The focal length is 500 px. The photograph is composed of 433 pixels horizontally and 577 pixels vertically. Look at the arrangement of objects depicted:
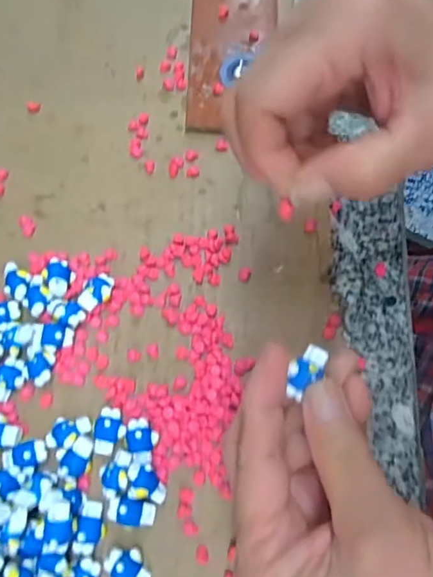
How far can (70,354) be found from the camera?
26.8 cm

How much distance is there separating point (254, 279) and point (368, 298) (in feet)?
0.214

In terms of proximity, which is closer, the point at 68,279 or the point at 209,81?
the point at 68,279

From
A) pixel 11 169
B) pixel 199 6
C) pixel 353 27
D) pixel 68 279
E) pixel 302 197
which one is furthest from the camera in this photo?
pixel 199 6

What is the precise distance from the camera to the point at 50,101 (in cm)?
32.0

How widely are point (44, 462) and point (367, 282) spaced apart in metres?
0.196

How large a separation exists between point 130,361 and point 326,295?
0.374 ft

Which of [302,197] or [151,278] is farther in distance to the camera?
[151,278]

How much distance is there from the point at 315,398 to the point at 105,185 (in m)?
0.187

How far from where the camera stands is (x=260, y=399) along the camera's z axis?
19.0cm

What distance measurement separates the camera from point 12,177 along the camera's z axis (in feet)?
0.999

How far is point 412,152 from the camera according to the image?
0.179 meters

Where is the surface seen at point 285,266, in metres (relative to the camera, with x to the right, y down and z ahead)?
(0.040, -0.013, 0.284)

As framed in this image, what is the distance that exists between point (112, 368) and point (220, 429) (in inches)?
2.58

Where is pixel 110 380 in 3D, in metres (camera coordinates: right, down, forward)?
(-0.055, 0.048, 0.262)

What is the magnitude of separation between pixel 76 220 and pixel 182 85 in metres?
0.112

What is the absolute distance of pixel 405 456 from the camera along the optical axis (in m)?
0.253

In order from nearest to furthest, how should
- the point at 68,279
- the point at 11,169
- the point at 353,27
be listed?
1. the point at 353,27
2. the point at 68,279
3. the point at 11,169

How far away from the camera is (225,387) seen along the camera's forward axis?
0.258 meters

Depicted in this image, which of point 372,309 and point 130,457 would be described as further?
point 372,309

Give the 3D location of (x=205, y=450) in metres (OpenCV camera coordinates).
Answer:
(-0.005, 0.081, 0.250)

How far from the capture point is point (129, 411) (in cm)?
25.6

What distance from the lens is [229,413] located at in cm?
25.5
